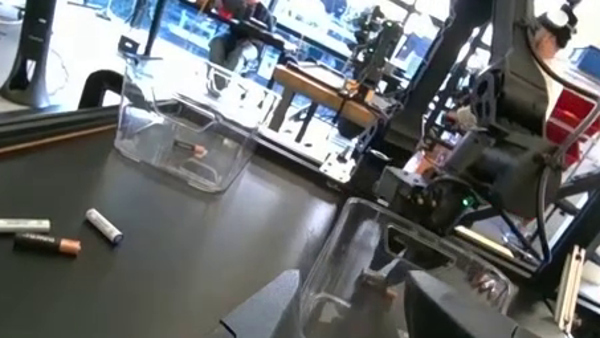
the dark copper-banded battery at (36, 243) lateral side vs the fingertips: Left
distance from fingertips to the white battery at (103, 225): 316 mm
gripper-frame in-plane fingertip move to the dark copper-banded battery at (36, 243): Left: 218 mm, down: 73 mm
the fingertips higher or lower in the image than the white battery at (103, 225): Lower
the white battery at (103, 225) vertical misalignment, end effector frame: Down: 77 mm
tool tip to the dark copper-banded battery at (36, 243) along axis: 194 mm
